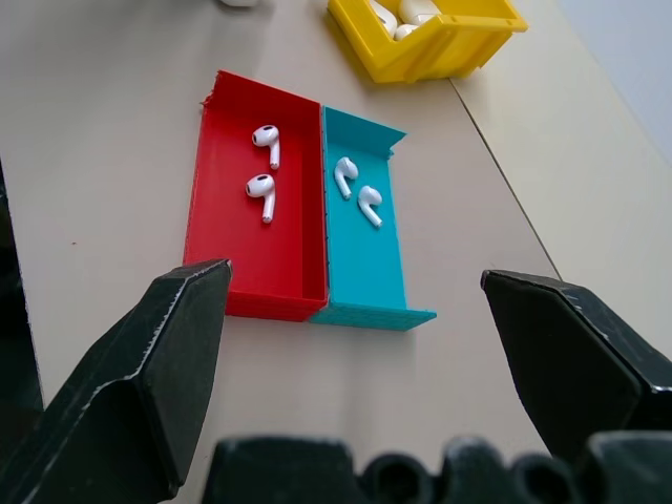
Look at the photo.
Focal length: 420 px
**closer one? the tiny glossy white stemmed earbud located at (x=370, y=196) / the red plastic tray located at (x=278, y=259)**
the red plastic tray

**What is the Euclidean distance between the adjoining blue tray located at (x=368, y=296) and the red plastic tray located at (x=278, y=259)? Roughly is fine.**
approximately 63mm

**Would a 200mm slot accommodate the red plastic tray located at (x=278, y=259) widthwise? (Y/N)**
Y

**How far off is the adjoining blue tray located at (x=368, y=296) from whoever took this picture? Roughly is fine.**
approximately 271mm

